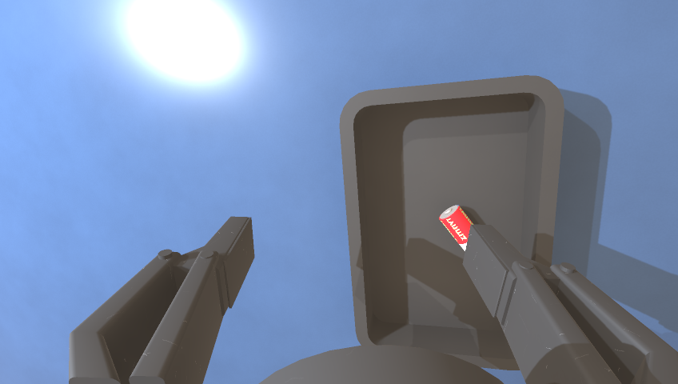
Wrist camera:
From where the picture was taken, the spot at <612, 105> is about 0.176 m away.
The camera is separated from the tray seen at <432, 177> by 0.205 m.
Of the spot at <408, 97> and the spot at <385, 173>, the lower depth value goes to the spot at <408, 97>.
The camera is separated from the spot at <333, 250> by 0.237 m.
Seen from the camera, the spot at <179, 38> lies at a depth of 0.223 m.
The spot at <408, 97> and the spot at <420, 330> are 0.158 m apart.
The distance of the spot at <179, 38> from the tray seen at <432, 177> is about 0.193 m.
